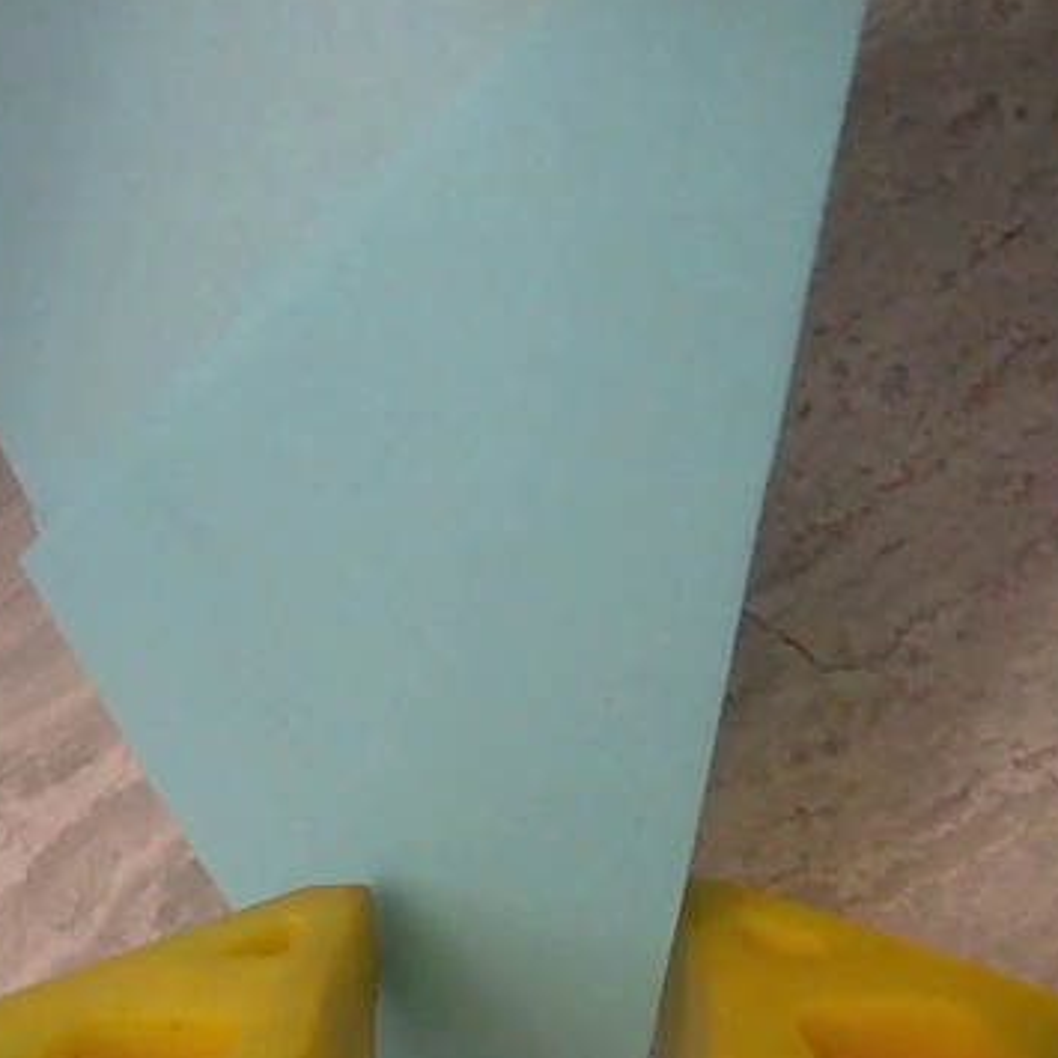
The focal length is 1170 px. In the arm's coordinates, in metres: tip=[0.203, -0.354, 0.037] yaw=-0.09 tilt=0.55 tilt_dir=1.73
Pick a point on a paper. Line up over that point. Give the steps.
Paper: pixel (421, 388)
Going straight down, the gripper lands at: (510, 948)
Offset right in the picture ≈ -0.006 m
Offset up in the picture ≈ 0.044 m
Picture right, in the arm's axes = (cos(yaw), sin(yaw)) = (cos(-0.09), sin(-0.09)) = (0.996, -0.090)
Picture up, in the arm's axes = (-sin(yaw), cos(yaw)) = (0.090, 0.996)
Move = offset right · picture right + offset up · picture up = -0.006 · (0.996, -0.090) + 0.044 · (0.090, 0.996) = (-0.002, 0.044) m
New position = tip + move = (0.203, -0.354) + (-0.002, 0.044) = (0.201, -0.310) m
Distance to move = √((-0.002)² + 0.044²) = 0.044 m
Lined up already (within 0.02 m)? 0.044 ≥ 0.02, so no
